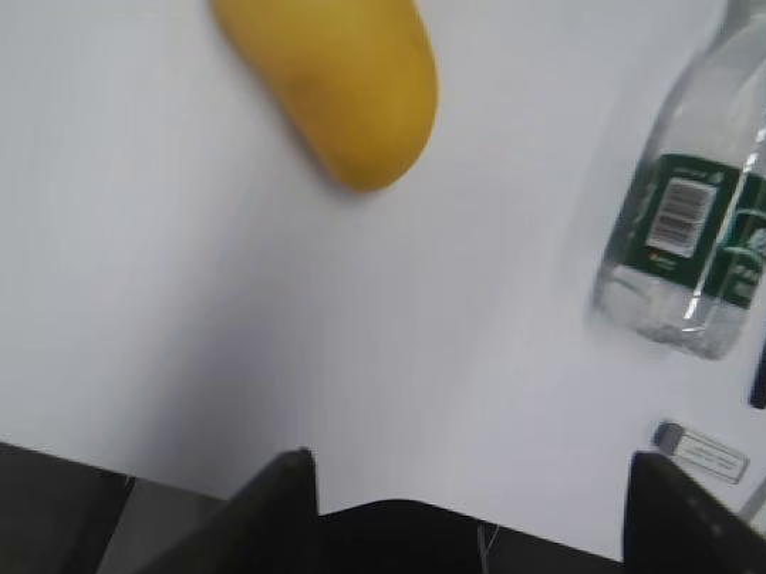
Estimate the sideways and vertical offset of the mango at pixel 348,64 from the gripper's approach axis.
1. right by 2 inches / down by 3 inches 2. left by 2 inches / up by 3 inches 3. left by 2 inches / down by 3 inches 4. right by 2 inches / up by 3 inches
2.
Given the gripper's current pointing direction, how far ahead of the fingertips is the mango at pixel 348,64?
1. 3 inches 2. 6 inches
2.
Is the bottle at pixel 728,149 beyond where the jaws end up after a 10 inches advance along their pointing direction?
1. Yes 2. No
2.
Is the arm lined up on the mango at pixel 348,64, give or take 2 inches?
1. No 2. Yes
1.
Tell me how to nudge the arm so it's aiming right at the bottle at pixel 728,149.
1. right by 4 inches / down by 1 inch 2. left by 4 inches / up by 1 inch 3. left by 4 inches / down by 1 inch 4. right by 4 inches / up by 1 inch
4.
